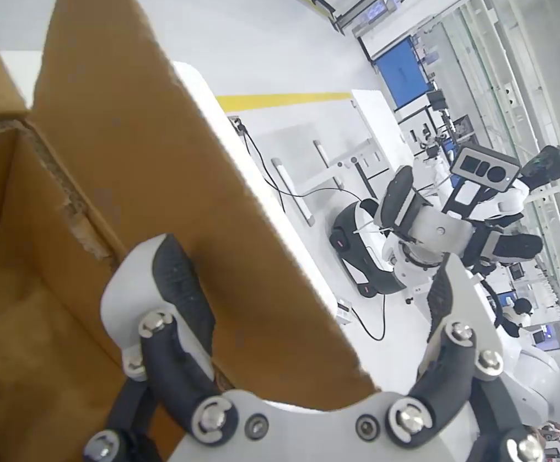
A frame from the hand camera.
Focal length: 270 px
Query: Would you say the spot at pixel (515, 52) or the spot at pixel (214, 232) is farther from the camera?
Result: spot at pixel (515, 52)
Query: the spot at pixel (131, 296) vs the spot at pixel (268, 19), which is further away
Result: spot at pixel (268, 19)
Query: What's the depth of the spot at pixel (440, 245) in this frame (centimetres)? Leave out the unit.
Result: 24.9
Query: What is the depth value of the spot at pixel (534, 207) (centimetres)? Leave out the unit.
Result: 510.4
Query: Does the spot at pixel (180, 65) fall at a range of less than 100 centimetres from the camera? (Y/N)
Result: Y
